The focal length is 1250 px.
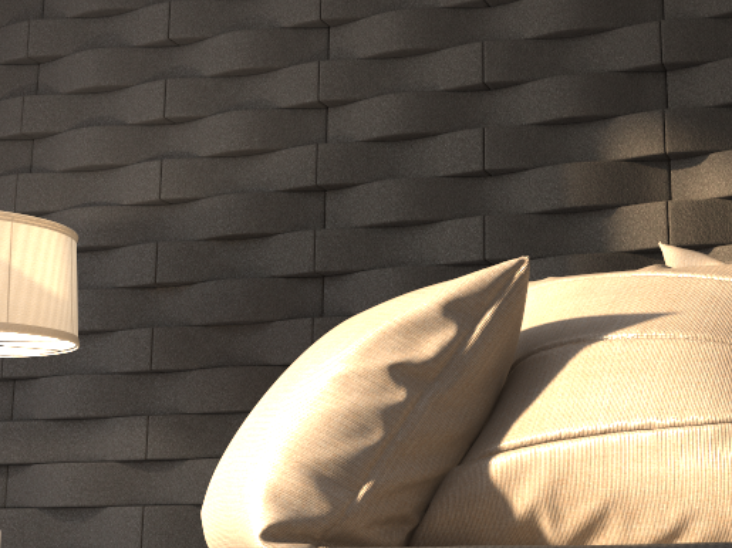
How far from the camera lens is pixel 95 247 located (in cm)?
309

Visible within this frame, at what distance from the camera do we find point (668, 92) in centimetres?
261

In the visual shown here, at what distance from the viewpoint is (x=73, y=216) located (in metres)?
3.12

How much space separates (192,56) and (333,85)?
0.41 m

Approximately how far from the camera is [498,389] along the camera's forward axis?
1613 mm

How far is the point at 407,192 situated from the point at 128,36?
88 centimetres

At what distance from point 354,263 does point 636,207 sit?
64 cm

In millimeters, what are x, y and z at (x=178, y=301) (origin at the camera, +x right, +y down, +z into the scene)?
(-427, 62, 3004)

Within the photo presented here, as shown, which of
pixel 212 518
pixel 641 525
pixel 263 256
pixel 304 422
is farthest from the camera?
pixel 263 256

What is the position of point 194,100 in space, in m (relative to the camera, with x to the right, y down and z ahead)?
(-0.40, -0.42, 3.05)

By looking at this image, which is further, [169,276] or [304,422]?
[169,276]

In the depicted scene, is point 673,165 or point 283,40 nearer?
point 673,165

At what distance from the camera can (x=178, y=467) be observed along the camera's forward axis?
2.92 meters

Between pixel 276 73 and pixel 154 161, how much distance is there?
36 cm

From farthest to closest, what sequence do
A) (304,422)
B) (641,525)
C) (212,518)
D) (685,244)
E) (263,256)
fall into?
(263,256) > (685,244) > (212,518) > (304,422) > (641,525)

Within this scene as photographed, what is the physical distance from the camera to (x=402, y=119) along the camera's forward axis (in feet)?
9.19

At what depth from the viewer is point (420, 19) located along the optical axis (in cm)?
283

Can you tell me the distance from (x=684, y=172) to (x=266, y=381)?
3.38 feet

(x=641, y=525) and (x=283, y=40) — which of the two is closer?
(x=641, y=525)

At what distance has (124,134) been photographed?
3116 mm

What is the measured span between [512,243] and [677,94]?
1.57 feet

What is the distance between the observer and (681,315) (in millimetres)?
1536

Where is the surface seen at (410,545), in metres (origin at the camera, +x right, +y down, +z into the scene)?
(0.06, 0.33, 1.57)
